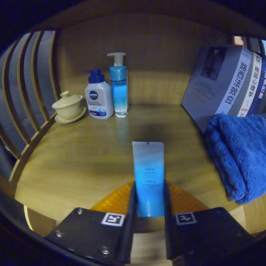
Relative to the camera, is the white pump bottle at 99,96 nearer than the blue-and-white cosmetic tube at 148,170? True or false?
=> False.
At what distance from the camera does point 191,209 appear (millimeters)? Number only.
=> 68
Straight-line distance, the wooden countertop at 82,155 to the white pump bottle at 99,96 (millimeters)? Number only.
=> 148
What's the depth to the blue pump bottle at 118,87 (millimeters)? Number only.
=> 255
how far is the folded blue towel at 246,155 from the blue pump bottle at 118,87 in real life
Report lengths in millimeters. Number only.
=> 282
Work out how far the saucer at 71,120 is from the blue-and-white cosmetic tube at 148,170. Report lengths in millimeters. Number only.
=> 249
